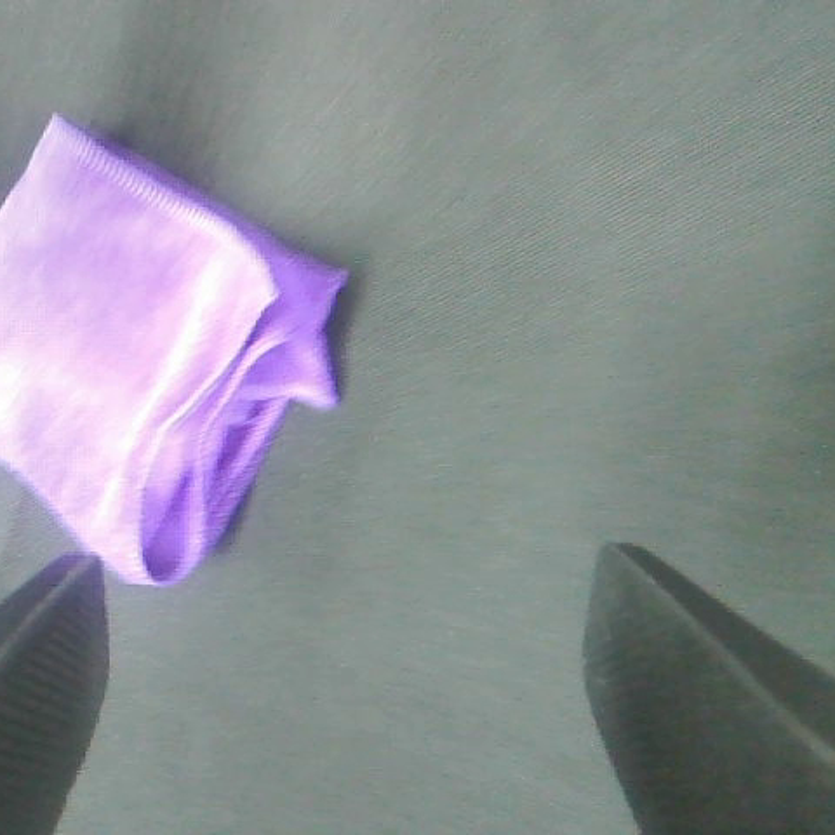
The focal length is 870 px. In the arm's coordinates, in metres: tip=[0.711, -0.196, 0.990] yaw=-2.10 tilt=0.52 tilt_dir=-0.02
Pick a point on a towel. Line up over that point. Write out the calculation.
Towel: pixel (113, 407)
Where the gripper would land: (488, 515)
Offset right in the image ≈ -0.158 m
Offset up in the image ≈ 0.044 m
Image right, in the arm's axes = (cos(yaw), sin(yaw)) = (cos(-2.10), sin(-2.10)) = (-0.505, -0.863)
Image up, in the arm's axes = (-sin(yaw), cos(yaw)) = (0.863, -0.505)
Move = offset right · image right + offset up · image up = -0.158 · (-0.505, -0.863) + 0.044 · (0.863, -0.505) = (0.118, 0.114) m
Goal = tip + move = (0.711, -0.196) + (0.118, 0.114) = (0.829, -0.082) m
Length of the move = √(0.118² + 0.114²) = 0.164 m
Lined up to begin with (within 0.02 m)? 0.164 ≥ 0.02, so no
